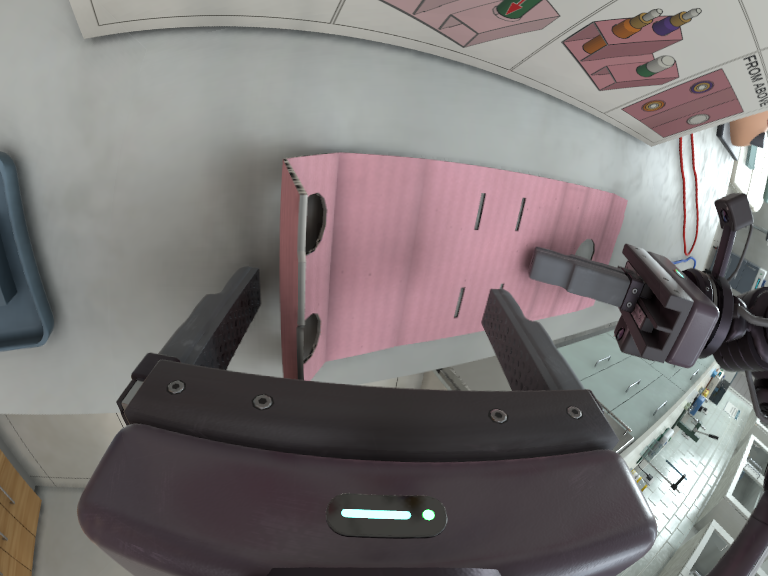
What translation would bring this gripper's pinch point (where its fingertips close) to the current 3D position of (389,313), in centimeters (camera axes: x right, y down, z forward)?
(0.8, 1.2, 5.0)

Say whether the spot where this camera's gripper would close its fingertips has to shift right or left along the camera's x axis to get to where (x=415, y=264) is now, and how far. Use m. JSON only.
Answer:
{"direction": "right", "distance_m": 0.023}

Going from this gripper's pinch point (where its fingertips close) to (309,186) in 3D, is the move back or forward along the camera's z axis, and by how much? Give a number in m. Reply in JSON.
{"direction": "back", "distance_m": 0.027}

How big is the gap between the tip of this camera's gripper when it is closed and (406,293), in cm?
5.2

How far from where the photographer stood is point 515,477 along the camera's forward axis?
55 mm

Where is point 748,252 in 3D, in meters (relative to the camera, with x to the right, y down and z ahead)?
(4.889, -0.476, 2.878)

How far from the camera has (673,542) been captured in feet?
3.726

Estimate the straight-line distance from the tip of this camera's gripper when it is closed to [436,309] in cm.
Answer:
7.7

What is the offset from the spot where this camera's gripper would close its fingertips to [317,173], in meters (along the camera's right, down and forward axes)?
(-0.023, -0.052, -0.024)

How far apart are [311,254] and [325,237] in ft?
0.045

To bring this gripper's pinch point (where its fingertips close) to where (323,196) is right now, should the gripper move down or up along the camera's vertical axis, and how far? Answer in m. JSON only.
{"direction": "up", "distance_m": 0.044}

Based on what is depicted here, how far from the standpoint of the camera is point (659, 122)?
20.1cm

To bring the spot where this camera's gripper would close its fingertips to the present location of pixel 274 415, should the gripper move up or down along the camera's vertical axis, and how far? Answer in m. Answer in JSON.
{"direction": "down", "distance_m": 0.021}

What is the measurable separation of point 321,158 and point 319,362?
0.113 m

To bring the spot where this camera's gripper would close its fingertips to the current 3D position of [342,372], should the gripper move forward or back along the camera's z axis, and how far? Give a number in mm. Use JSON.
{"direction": "forward", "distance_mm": 60}

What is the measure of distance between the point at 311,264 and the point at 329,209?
2.7cm

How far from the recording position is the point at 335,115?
0.150m

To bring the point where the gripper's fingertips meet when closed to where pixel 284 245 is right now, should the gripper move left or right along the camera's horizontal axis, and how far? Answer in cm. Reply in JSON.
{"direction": "left", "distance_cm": 2.8}

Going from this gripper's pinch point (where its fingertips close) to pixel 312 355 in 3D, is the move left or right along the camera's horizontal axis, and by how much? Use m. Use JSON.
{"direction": "left", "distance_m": 0.034}

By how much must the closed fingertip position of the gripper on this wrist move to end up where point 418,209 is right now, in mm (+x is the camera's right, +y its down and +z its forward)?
(23, -47, 26)
